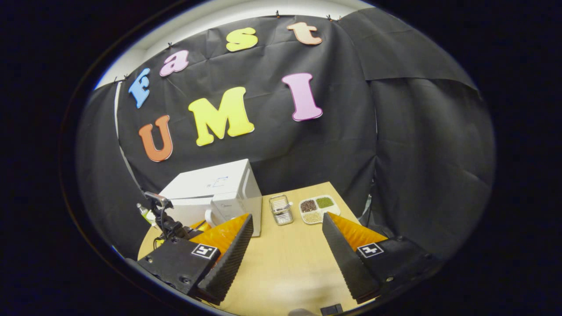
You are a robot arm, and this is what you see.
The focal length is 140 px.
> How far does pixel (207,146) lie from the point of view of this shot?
0.737 metres.
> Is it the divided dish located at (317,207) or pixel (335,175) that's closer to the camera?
The divided dish located at (317,207).
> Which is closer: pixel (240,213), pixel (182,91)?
Pixel (240,213).
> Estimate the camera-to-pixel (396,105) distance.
0.529 metres.
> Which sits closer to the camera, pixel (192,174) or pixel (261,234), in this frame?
Pixel (261,234).
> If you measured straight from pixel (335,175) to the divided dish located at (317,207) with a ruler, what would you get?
0.394 metres.
